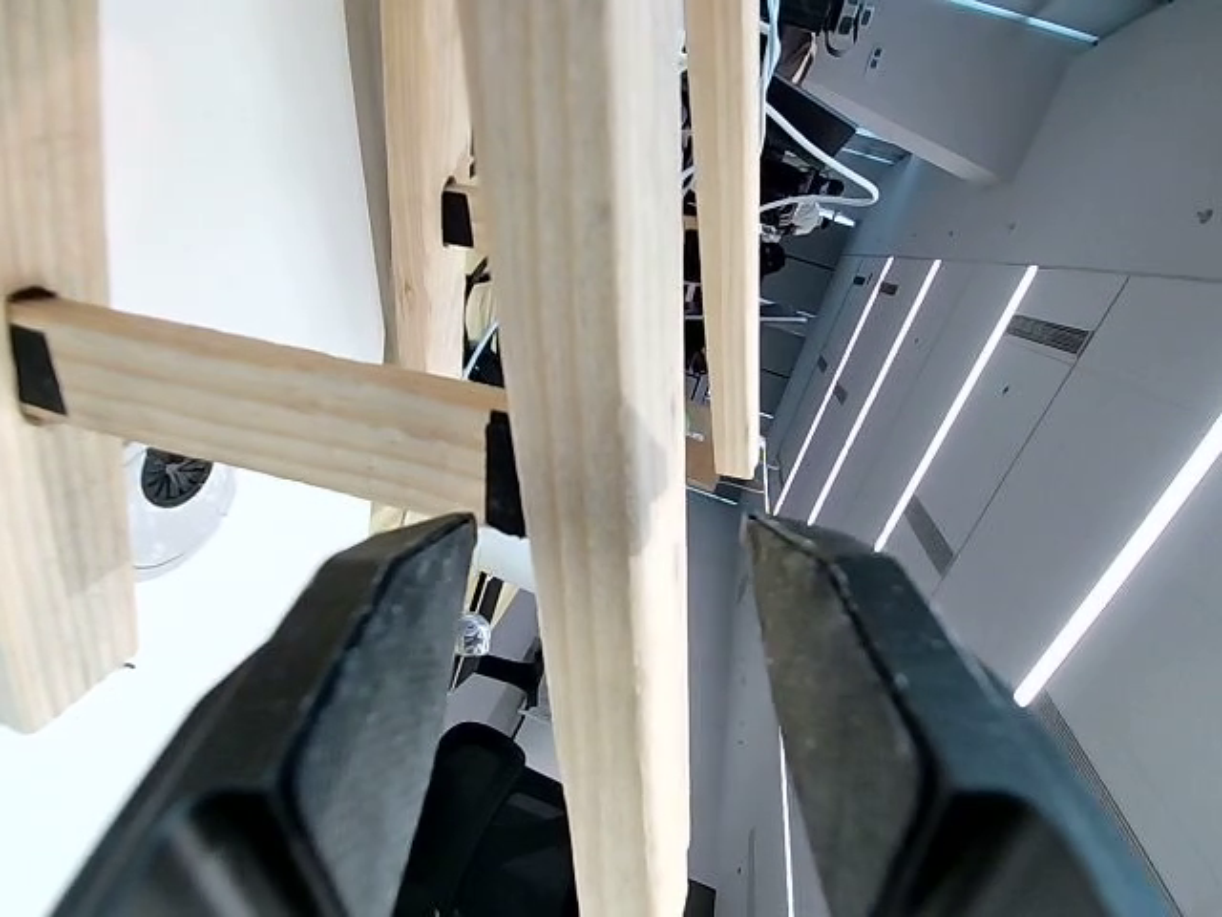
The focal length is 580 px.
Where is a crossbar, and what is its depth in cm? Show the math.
Position in the image: (268, 402)
Opposite edges: (233, 466), (260, 340)
Size in pixels = sqrt((260 - 233)^2 + (466 - 340)^2) = 129 px
Actual size ≈ 2.7 cm
Distance from the camera = focal length * actual size / size in pixels = 580 * 2.7 / 129 = 12.1 cm
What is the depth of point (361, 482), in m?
0.120
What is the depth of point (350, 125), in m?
0.233
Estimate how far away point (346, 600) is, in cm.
6.7
